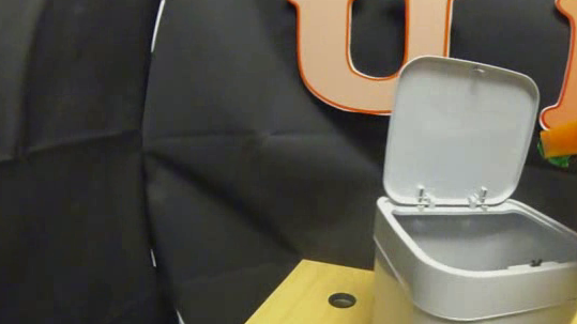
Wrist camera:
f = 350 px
Report the depth value at the surface at (166, 96). Use cm. Digits only.
68.7
Find the real distance, not the image one, between the surface at (231, 4) and the surface at (324, 110). Use cm. Digits only.
32.9
Depth estimate for the surface at (171, 182), please. Use cm. Digits only.
73.9
